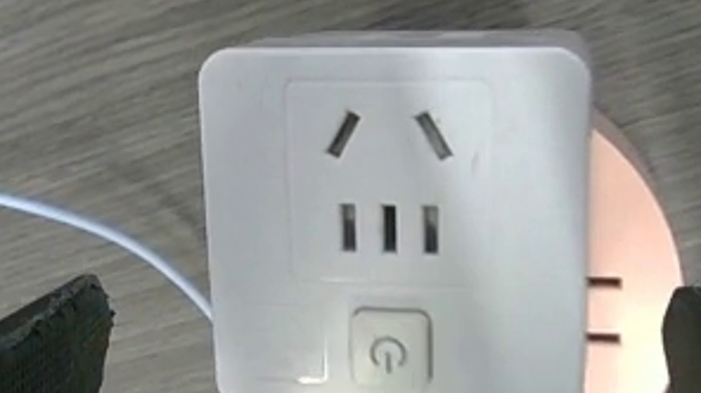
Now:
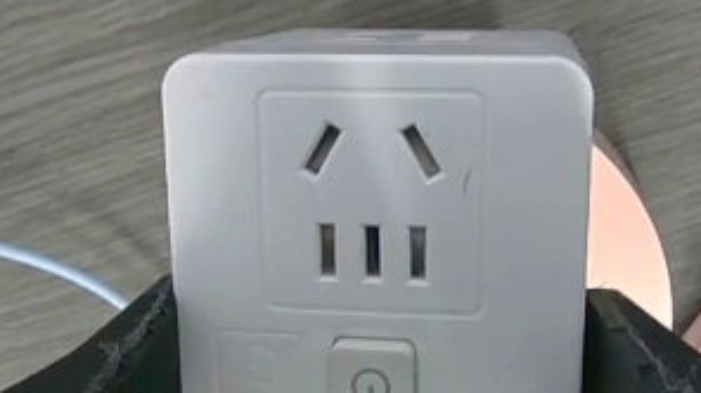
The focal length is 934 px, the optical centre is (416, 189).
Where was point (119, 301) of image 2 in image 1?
[162, 264]
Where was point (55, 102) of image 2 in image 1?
[108, 79]
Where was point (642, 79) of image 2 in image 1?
[662, 57]
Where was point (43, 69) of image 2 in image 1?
[98, 48]
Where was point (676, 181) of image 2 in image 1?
[695, 157]
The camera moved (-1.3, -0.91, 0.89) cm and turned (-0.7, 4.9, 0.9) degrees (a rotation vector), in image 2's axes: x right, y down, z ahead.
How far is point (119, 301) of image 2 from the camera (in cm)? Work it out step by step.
Same point in image 1: (162, 264)
Lens distortion: small
Corrected for the turn = (162, 264) rotated by (0.7, -4.9, -0.9) degrees = (75, 259)
Shift in x = 75 - 119 = -44 px
Pixels from centre = 75 - 416 = -341 px
Depth = (focal length * move right - pixels from centre * move ahead) / shift = (934 * (-1.3) - (-341) * 0.89) / (-44) = (-1214.2 - (-303.49)) / (-44) = -910.71 / (-44) = 20.7 cm
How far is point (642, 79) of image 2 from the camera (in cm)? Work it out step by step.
Same point in image 1: (662, 57)
Lens distortion: small
Corrected for the turn = (662, 57) rotated by (0.7, -4.9, -0.9) degrees = (576, 45)
Shift in x = 576 - 642 = -66 px
Pixels from centre = 576 - 416 = 160 px
Depth = (focal length * move right - pixels from centre * move ahead) / shift = (934 * (-1.3) - 160 * 0.89) / (-66) = (-1214.2 - 142.4) / (-66) = -1356.6 / (-66) = 20.6 cm
